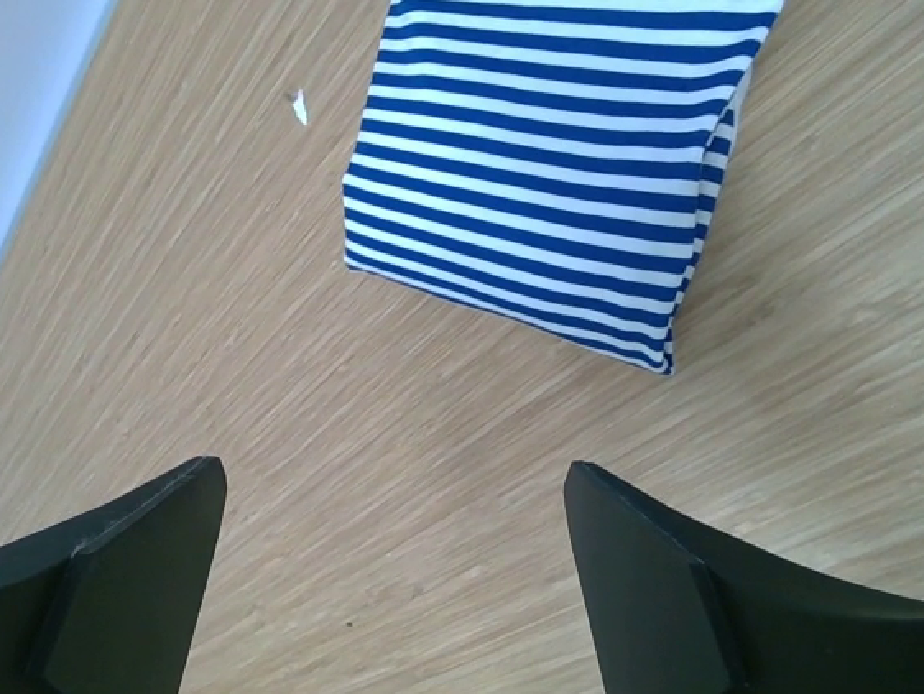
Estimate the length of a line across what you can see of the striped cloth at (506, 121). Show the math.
Real size ≈ 14.5 cm
Opposite edges: (371, 81), (719, 186)
Size in the image = √((719 − 371)² + (186 − 81)²) = 363 px
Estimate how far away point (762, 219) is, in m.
0.226
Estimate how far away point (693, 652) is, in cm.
8.4
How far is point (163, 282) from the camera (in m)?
0.454
